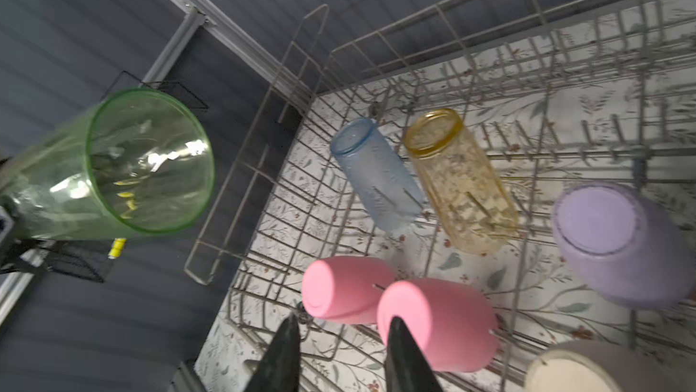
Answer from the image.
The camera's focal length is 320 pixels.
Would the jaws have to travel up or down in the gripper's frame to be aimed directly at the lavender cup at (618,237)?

Move the gripper down.

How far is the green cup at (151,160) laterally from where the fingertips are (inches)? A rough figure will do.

Close to 5 inches left.

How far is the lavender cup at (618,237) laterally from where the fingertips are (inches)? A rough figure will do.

Close to 7 inches right.

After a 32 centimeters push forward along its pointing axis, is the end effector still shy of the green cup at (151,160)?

no

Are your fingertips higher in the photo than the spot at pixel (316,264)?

No.

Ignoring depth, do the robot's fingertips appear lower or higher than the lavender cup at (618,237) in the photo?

The robot's fingertips are lower in the photo.

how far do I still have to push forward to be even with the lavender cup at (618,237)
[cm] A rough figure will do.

9 centimeters in the pointing direction.

